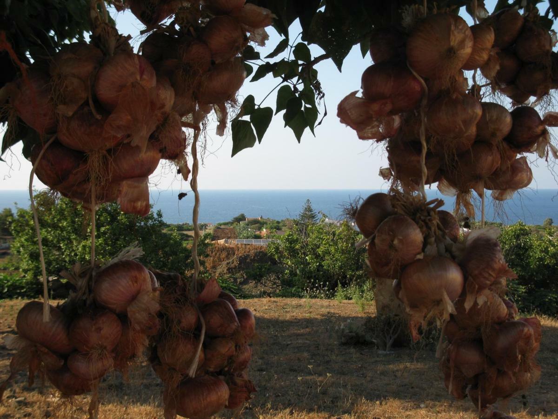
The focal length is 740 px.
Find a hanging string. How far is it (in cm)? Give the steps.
Location: (37, 231)
Edges: (44, 320), (50, 137)
Span in the image = sqrt((50 - 44)**2 + (320 - 137)**2) = 183 px
Physical span ~ 21.5 cm
Distance = focal length * physical span / span in the image = 740 * 21.5 / 183 = 86.9 cm
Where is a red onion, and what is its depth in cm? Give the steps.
Location: (392, 86)
Edges: (362, 73), (421, 98)
Span in the image = sqrt((421 - 362)**2 + (98 - 73)**2) = 64 px
Physical span ~ 8.0 cm
Distance = focal length * physical span / span in the image = 740 * 8.0 / 64 = 92.5 cm
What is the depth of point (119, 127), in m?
0.840
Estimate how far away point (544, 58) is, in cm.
104.8
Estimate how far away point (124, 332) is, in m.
0.941
